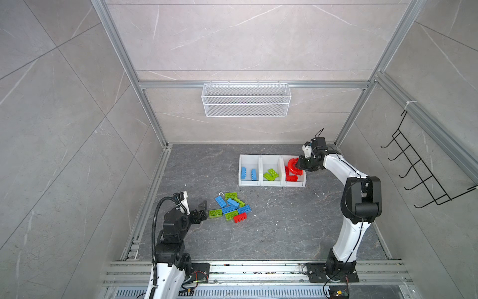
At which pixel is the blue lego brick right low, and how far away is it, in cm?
(254, 175), 103.1 cm
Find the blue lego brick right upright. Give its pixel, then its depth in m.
(243, 170), 1.051 m
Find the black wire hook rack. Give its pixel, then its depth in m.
(416, 163), 0.688 m
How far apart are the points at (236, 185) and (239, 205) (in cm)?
13.0
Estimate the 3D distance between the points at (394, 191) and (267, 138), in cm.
73.5
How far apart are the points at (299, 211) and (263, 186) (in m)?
0.228
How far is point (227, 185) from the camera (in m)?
1.023
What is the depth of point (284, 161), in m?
1.043
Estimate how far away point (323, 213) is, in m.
0.923
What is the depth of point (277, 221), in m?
0.895
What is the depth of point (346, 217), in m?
0.561
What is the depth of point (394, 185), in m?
0.827
